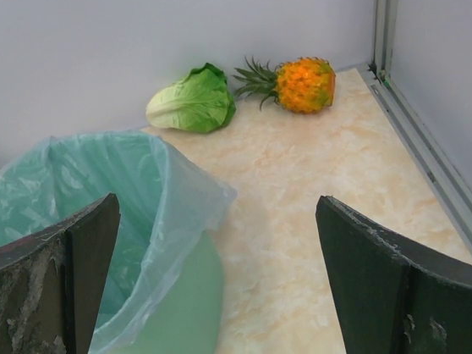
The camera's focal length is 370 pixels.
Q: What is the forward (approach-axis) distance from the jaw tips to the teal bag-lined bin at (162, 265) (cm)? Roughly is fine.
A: 4
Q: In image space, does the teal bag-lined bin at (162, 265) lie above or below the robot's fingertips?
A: below
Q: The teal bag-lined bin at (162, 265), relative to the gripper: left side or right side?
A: left
